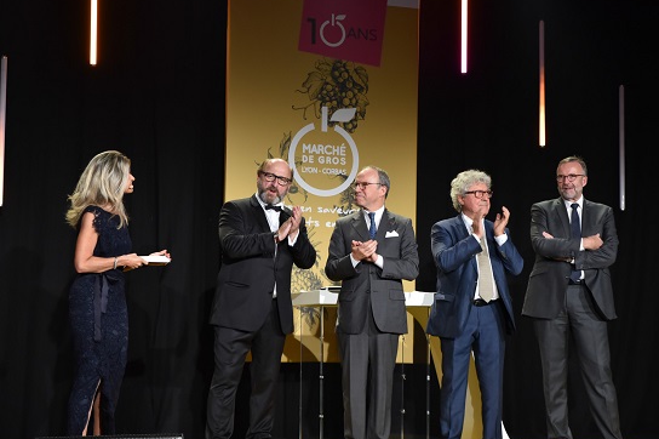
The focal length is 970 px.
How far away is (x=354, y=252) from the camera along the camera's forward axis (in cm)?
529

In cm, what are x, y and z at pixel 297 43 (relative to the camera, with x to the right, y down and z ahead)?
(-22, -123, 677)

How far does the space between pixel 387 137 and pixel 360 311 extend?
1868 millimetres

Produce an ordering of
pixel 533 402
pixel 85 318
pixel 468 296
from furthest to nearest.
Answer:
pixel 533 402, pixel 468 296, pixel 85 318

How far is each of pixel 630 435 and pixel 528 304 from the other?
2065mm

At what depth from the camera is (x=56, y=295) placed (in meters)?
6.13

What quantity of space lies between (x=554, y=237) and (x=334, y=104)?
1.87m

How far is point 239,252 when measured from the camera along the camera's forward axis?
17.4ft

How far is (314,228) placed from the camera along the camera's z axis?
6.73 meters

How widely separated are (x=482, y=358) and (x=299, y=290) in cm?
159

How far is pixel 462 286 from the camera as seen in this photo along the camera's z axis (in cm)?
554

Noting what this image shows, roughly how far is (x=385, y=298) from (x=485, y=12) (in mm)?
2875

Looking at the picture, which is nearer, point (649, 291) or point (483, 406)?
point (483, 406)

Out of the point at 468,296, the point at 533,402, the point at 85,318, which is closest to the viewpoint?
the point at 85,318

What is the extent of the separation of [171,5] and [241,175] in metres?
1.24

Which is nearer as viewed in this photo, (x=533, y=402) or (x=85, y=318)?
(x=85, y=318)

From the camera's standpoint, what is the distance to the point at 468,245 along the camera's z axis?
5.39 m

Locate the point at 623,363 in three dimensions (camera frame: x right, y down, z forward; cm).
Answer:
(223, 109, 738)

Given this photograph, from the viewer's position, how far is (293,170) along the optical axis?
6702 millimetres

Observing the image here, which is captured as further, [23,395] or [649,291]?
[649,291]

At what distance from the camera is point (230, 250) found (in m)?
5.31

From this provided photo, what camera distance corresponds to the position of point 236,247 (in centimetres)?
530

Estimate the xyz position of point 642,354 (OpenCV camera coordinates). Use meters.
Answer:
(2.39, 1.03, 7.43)
